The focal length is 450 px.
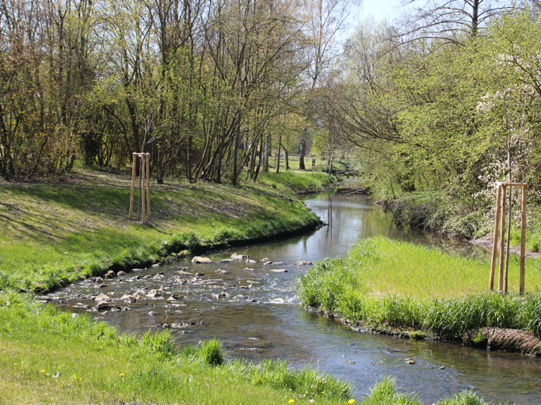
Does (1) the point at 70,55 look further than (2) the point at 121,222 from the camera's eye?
Yes

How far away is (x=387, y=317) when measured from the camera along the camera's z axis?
1082cm

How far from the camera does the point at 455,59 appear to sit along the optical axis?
22087mm

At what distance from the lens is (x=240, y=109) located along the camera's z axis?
95.0 ft

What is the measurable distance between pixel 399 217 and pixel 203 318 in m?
23.6

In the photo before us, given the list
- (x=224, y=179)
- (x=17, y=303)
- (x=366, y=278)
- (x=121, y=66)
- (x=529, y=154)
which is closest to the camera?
(x=17, y=303)

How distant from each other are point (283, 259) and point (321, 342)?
8.66m

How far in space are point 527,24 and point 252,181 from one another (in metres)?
24.2

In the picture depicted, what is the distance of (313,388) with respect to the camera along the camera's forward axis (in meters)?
6.86

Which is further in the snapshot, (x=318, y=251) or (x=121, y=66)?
(x=121, y=66)

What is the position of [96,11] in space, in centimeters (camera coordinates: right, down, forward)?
(-906, -995, 2381)

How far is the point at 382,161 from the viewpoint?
32.9 meters

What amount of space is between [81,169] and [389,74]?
62.6 feet

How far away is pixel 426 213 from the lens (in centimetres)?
2809

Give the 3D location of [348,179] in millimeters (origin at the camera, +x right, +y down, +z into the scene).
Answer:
(9809, -2948, 57282)

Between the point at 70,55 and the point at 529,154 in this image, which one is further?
the point at 70,55

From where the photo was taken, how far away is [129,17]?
76.7 ft

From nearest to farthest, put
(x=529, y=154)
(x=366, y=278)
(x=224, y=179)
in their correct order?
(x=366, y=278) → (x=529, y=154) → (x=224, y=179)

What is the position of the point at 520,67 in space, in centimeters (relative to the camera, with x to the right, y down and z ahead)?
(861, -464, 1550)

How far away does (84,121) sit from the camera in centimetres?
2536

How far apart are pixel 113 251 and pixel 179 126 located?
13.0 m

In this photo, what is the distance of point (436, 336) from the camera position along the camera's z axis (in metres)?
10.3

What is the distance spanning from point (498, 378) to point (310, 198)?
120ft
